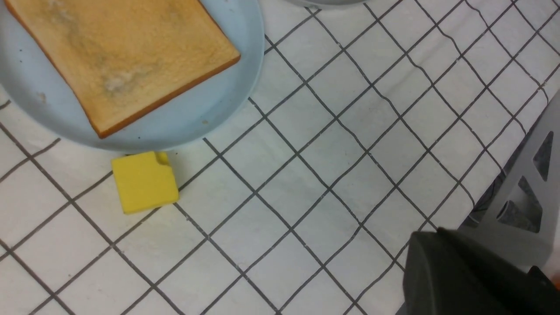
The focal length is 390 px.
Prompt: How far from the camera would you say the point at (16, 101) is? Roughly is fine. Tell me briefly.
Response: 26 centimeters or so.

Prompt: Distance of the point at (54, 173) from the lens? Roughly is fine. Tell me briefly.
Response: 27 centimeters or so.

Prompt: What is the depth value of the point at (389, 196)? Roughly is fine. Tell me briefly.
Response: 34 centimeters or so.

